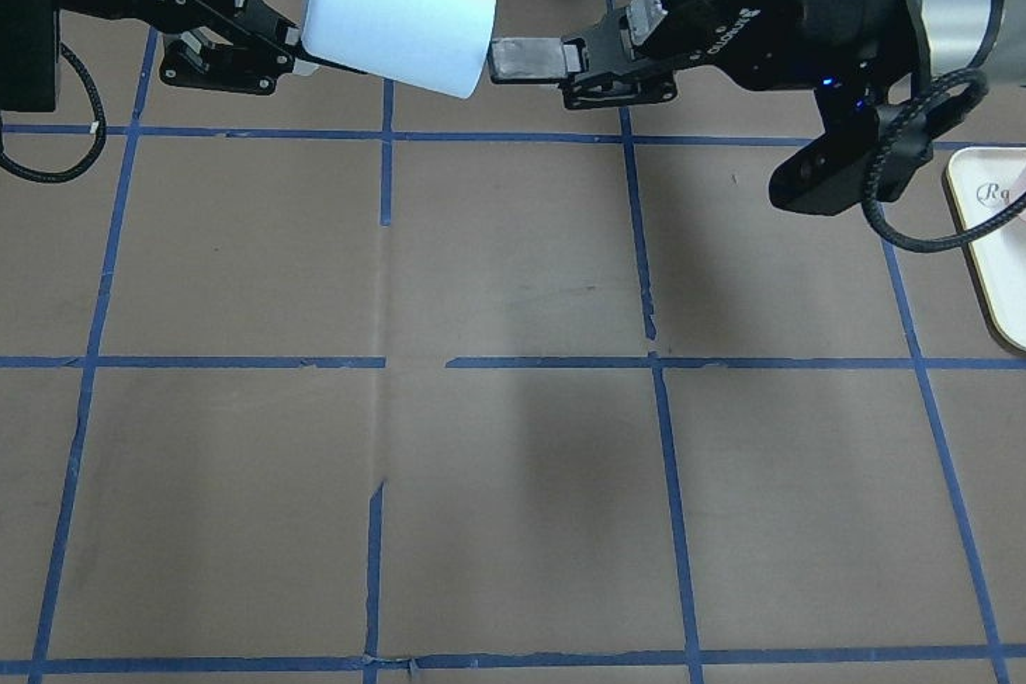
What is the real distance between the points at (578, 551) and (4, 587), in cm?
44.3
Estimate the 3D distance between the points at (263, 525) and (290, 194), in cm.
31.1
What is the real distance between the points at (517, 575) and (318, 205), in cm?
38.0
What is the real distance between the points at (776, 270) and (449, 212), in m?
0.311
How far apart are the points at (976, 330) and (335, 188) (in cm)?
60.7
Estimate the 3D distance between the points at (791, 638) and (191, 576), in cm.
46.5
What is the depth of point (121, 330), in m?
0.860
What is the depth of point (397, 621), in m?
0.748
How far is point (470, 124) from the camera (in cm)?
98.4
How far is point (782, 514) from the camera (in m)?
0.804
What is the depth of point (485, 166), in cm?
95.3
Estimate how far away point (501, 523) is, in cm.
79.3
